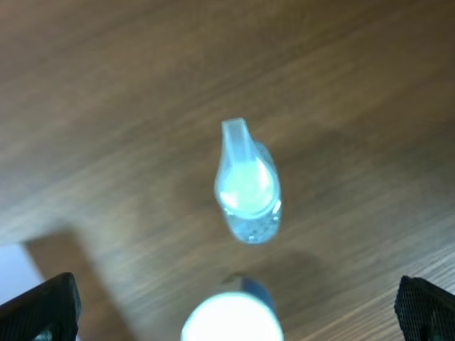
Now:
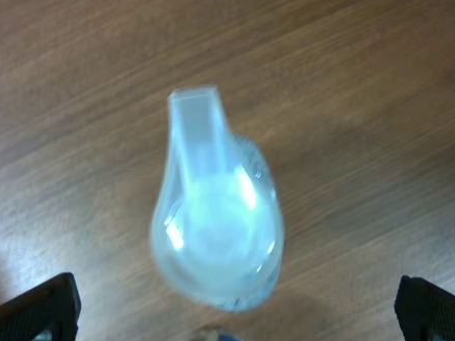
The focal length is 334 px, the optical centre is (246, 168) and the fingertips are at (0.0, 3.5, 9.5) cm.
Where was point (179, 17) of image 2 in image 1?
[207, 56]
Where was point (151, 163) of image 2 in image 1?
[190, 161]
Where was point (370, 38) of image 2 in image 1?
[349, 65]
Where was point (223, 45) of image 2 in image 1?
[240, 75]
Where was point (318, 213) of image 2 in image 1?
[310, 193]
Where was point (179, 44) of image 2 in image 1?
[208, 76]
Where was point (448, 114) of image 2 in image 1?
[409, 117]
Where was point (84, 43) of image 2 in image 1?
[140, 77]
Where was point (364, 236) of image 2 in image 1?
[345, 208]
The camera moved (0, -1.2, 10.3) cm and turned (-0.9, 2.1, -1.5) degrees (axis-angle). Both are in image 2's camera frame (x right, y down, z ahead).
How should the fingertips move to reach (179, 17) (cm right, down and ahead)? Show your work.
In image 1: (207, 56)
Lens distortion: small
Without the rotation = (207, 56) rotated by (0.9, -2.1, 1.5) degrees = (197, 48)
Shift in y = 48 − 17 = 31 px
Pixels from centre = 48 − 168 = -120 px
Depth = (focal length × move down − pixels from centre × move ahead) / shift = (334 × (-1.2) − (-120) × 10.3) / 31 = (-400.8 − (-1236)) / 31 = 835.2 / 31 = 26.9 cm
Right of the camera ≈ -5.4 cm
Down from the camera ≈ -12.3 cm
From the fingertips = (right, down, depth) − fingertips = (-5.4, -12.3, 26.9) − (0.0, 3.5, 9.5) = (-5.4, -15.8, 17.4) cm
If I closed now, would that point be between the fingertips? no
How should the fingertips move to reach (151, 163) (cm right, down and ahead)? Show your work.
In image 1: (190, 161)
Lens distortion: small
Without the rotation = (190, 161) rotated by (0.9, -2.1, 1.5) degrees = (178, 154)
Shift in x = 178 − 151 = 27 px
Pixels from centre = 178 − 246 = -68 px
Depth = (focal length × move right − pixels from centre × move ahead) / shift = (334 × 0 − (-68) × 10.3) / 27 = (0 − (-700.4)) / 27 = 700.4 / 27 = 25.9 cm
Right of the camera = (x − centre x) × depth / focal length = (151 − 246) × 25.9 / 334 = -7.4 cm
Down from the camera = (y − centre y) × depth / focal length = (163 − 168) × 25.9 / 334 = -0.4 cm
From the fingertips = (right, down, depth) − fingertips = (-7.4, -0.4, 25.9) − (0.0, 3.5, 9.5) = (-7.4, -3.9, 16.4) cm
If I closed now, would that point be between the fingertips? no
